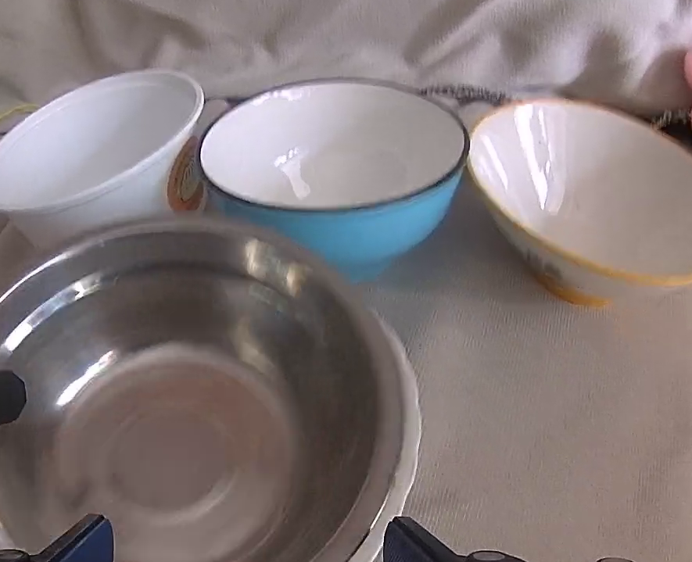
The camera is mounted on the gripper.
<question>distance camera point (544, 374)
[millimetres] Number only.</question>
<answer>275</answer>
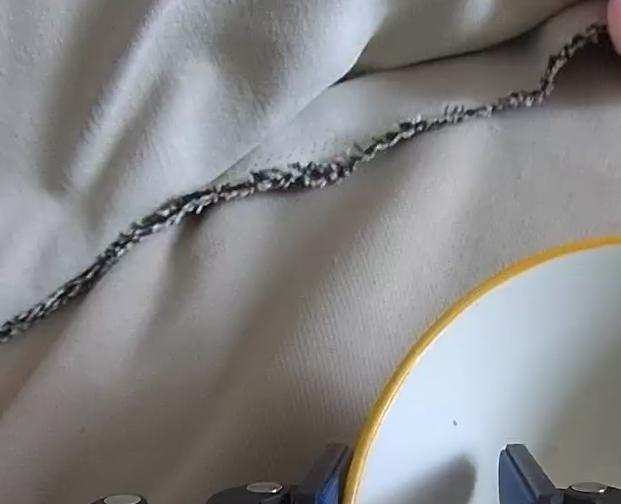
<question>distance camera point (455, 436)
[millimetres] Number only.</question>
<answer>143</answer>
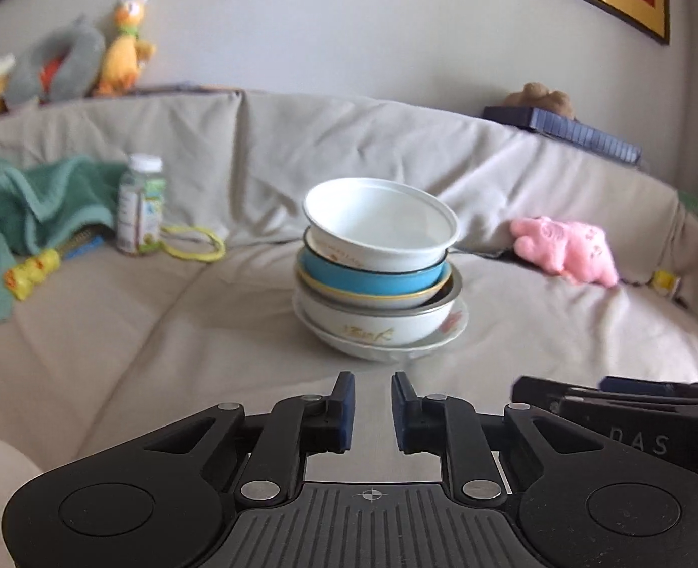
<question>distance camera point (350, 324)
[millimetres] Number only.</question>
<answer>321</answer>
